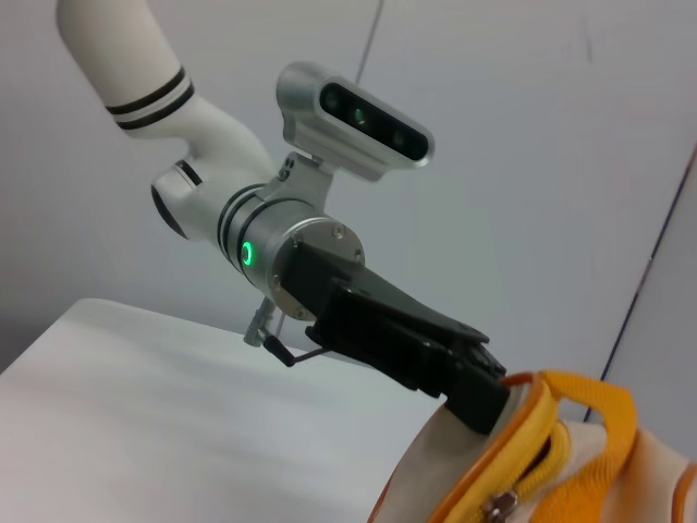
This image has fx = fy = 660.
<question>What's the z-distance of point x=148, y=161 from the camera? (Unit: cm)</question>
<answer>69.4 cm</answer>
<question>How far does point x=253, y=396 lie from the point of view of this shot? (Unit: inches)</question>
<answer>23.5 in</answer>
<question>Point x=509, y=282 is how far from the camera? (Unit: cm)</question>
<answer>78.2 cm</answer>
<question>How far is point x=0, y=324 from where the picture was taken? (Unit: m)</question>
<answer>0.725 m</answer>
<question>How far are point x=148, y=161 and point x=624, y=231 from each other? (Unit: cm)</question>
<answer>54.7 cm</answer>
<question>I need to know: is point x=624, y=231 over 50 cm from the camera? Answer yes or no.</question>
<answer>Yes</answer>
